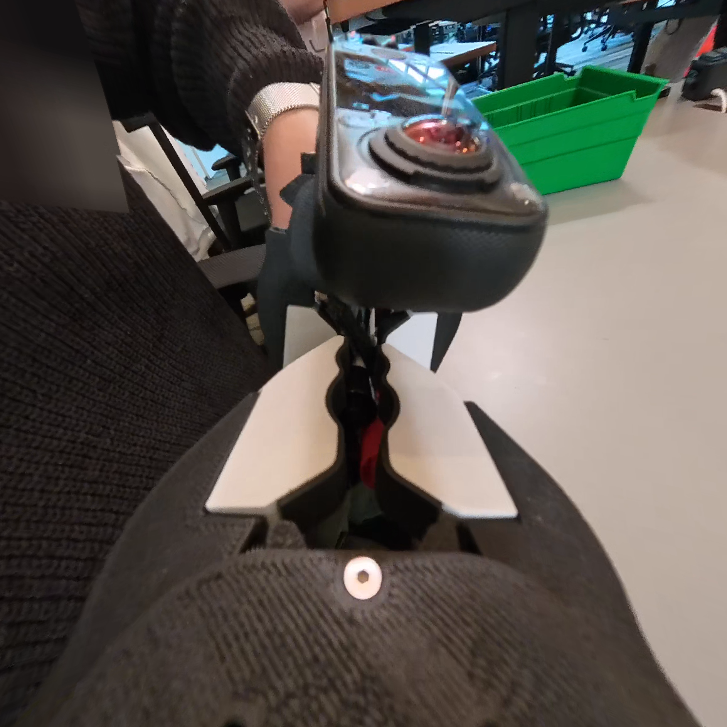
Query: Please report the distance between the lens and the spot at (178, 207). No need to be exact.
Result: It's roughly 99 centimetres from the lens.
Query: Please report the distance between the lens and the spot at (207, 59). No need to be exact.
Result: It's roughly 19 centimetres from the lens.
Query: Please report the distance between the lens and the spot at (71, 312). No need to be exact.
Result: It's roughly 15 centimetres from the lens.
Query: Please report the distance between the lens and the spot at (37, 670). No need to be exact.
Result: It's roughly 11 centimetres from the lens.
Query: Please report the distance between the lens and the spot at (702, 251). No need to be exact.
Result: It's roughly 30 centimetres from the lens.
